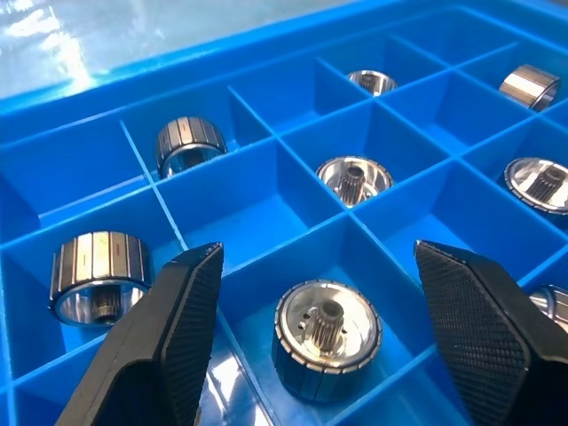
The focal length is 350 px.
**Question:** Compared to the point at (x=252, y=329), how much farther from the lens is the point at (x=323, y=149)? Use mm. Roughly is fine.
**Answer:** 40 millimeters

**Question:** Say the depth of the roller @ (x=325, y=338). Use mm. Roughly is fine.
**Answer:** 104 millimeters

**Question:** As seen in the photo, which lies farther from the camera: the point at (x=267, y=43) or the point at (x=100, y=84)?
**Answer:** the point at (x=267, y=43)

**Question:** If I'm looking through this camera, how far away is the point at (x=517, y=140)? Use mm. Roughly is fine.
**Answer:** 162 millimeters

